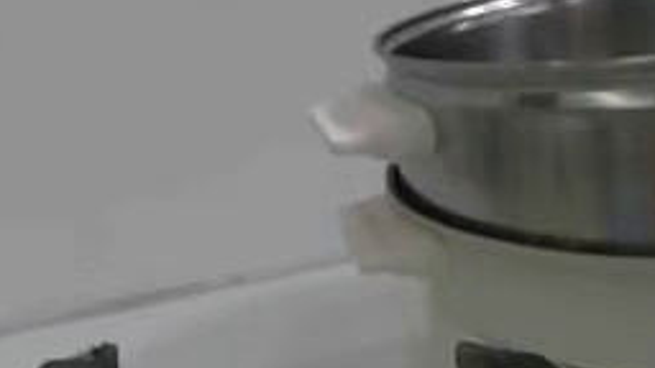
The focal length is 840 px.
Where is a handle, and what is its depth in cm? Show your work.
Location: (372, 121)
Edges: (315, 122), (431, 122)
Size in pixels = 431 - 315 = 116 px
True size ≈ 5.4 cm
Depth = focal length · true size / size in pixels = 840 · 5.4 / 116 = 39.1 cm
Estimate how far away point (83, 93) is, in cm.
67.3
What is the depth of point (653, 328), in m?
0.308
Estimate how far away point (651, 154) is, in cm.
28.9
